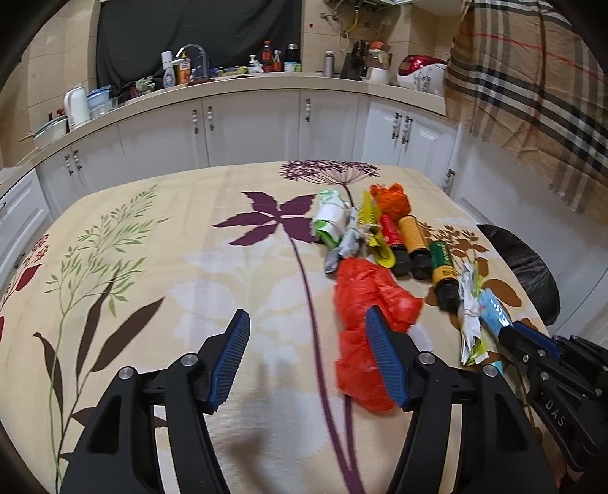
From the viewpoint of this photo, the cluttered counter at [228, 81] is 732 millimeters away.
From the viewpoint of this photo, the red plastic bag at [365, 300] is 130 millimeters away.
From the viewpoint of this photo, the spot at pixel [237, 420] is 107 millimeters away.
